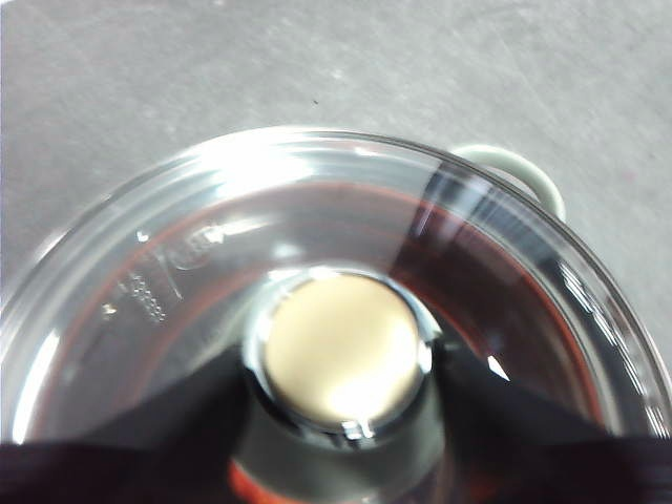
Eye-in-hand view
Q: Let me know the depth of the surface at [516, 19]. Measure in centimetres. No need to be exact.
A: ~50 cm
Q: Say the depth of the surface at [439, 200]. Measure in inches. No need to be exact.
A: ~8 in
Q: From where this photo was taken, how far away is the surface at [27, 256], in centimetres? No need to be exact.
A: ~34 cm
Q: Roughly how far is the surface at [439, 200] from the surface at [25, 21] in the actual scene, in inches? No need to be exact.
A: ~19 in
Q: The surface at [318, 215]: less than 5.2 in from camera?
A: Nope
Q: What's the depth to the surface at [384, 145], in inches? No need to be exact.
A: ~8 in
